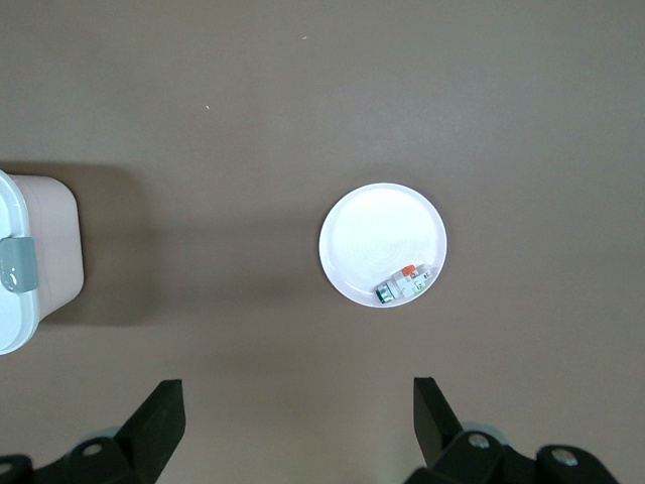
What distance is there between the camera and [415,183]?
1.856 ft

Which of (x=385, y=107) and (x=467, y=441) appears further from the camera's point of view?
(x=385, y=107)

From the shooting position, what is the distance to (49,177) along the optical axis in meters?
0.560

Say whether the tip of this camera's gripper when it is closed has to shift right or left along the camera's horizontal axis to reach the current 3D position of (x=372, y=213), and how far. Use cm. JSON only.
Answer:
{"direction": "right", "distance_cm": 8.1}

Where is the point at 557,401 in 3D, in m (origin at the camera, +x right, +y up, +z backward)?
(0.373, -0.254, -0.619)

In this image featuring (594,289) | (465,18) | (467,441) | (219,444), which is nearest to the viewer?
(467,441)

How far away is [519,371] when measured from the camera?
2.008 ft

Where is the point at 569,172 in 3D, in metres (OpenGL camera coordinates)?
(0.351, 0.101, -0.553)

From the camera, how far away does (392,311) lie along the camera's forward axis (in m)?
0.603

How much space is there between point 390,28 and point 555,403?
625 mm

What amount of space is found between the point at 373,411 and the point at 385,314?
17.0 centimetres

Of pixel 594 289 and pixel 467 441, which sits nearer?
pixel 467 441

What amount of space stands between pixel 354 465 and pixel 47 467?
646 mm

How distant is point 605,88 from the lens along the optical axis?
53.0 centimetres

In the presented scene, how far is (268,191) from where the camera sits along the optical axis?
22.72 inches

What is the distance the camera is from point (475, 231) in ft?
1.885

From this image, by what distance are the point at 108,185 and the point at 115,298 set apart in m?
0.180

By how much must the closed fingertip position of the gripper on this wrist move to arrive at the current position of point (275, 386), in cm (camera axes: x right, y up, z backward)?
(-6.9, -17.4, -47.1)

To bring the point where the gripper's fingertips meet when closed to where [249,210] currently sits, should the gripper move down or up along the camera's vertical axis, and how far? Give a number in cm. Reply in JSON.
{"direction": "up", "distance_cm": 10.9}

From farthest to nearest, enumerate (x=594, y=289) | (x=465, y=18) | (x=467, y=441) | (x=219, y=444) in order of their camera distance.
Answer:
1. (x=219, y=444)
2. (x=594, y=289)
3. (x=465, y=18)
4. (x=467, y=441)

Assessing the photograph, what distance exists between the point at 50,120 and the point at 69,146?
0.044 meters

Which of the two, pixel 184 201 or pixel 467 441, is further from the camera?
pixel 184 201

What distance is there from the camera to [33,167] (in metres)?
0.585

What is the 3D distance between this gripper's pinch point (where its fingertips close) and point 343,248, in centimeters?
42.4

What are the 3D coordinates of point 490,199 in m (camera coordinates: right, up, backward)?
(0.240, 0.064, -0.565)

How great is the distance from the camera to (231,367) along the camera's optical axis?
0.632m

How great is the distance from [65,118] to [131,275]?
25.2 centimetres
